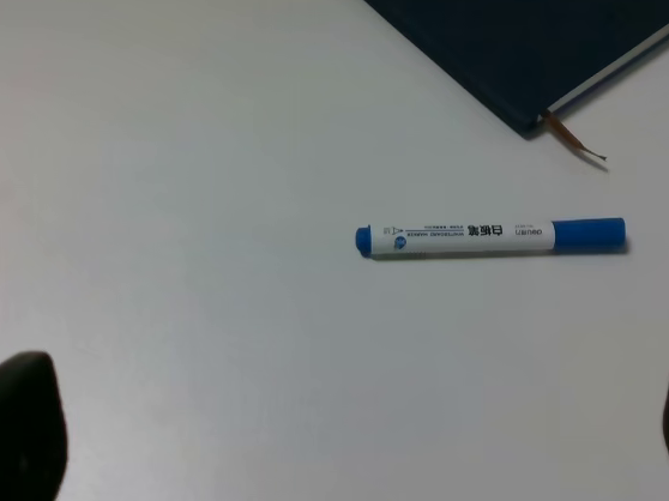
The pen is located 27.1 cm from the end effector's fingertips.
